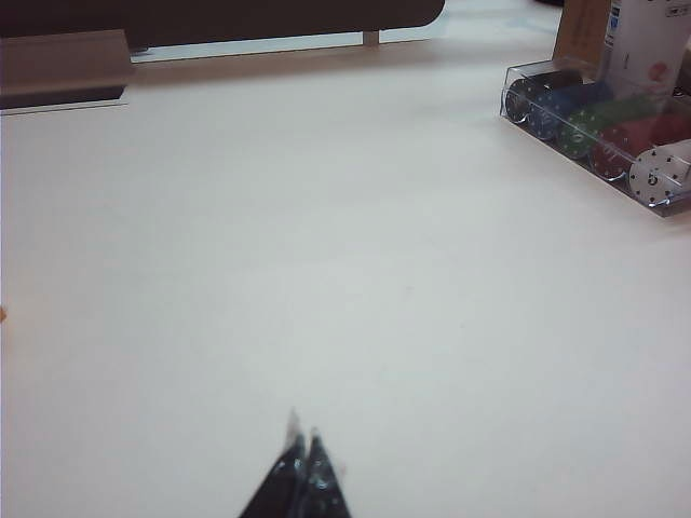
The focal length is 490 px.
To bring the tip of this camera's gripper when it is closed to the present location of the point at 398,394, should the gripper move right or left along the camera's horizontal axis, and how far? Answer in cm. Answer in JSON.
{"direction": "right", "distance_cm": 3.2}

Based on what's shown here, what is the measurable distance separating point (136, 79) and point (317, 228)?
42.3 centimetres

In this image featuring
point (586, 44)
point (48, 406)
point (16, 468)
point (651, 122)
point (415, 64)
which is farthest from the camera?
point (415, 64)

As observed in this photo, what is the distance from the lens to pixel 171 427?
23.3cm

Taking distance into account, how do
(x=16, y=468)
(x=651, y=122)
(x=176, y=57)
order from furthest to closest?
(x=176, y=57) > (x=651, y=122) > (x=16, y=468)

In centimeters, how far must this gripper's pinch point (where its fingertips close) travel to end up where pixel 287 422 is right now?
14.5

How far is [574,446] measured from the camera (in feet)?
0.718

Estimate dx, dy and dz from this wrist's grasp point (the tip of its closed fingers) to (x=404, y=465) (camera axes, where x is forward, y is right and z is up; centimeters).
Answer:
(11.8, 3.2, -5.3)

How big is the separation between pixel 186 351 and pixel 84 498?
0.273 feet

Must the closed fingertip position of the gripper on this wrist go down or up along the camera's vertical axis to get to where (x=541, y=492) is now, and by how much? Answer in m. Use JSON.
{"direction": "down", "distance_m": 0.060}

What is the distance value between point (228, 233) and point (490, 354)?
0.659ft

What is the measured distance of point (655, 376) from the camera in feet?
0.811

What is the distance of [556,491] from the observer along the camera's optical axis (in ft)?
0.668

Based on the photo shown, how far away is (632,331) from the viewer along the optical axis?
27.1 cm

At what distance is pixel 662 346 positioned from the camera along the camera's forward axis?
262mm

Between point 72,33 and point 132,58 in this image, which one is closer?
point 72,33

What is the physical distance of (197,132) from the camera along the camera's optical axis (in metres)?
0.497

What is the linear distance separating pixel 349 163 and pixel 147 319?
0.223 m

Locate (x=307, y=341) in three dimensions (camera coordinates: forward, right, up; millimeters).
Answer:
(272, -25, -47)

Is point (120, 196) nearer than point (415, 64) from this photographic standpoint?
Yes

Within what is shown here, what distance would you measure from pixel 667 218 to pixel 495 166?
134 millimetres

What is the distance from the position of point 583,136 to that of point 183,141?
0.363 metres

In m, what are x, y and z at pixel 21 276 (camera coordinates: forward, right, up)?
(0.325, -0.218, -0.013)

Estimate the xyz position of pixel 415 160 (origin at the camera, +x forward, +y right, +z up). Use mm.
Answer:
(436, 56, 86)

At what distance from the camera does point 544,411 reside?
0.766ft

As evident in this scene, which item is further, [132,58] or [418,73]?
[132,58]

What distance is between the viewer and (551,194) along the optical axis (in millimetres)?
383
